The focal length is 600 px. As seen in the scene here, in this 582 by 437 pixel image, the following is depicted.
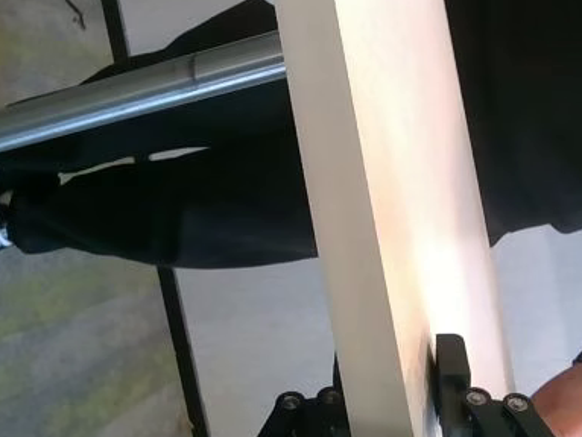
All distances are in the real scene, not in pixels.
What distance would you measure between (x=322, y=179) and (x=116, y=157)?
0.770 meters

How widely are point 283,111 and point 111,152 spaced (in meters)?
0.280

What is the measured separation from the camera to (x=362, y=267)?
0.137m

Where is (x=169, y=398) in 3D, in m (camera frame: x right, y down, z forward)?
(-0.269, 0.404, 1.405)

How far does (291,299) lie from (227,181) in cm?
65.4

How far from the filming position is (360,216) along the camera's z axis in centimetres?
13.7

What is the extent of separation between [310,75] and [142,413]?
1292mm

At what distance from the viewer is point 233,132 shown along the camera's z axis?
0.753 metres

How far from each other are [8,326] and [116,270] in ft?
0.968

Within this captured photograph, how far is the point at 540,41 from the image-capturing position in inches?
20.84

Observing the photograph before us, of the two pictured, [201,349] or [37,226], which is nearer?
[37,226]

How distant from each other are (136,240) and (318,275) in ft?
1.881

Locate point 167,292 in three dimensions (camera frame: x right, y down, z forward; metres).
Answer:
(-0.283, 0.170, 1.446)

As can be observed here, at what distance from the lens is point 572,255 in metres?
1.113

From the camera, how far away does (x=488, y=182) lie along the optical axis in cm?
61.0

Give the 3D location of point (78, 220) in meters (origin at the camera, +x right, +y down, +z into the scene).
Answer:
(-0.286, 0.002, 0.850)

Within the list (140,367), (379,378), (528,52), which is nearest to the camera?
(379,378)

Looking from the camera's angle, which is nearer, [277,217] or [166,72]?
[166,72]

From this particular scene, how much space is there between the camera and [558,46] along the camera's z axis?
520mm

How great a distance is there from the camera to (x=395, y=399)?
0.136 meters

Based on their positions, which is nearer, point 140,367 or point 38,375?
point 38,375

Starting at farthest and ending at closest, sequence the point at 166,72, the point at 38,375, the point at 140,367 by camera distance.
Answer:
the point at 140,367
the point at 38,375
the point at 166,72

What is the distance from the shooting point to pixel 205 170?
0.758 meters
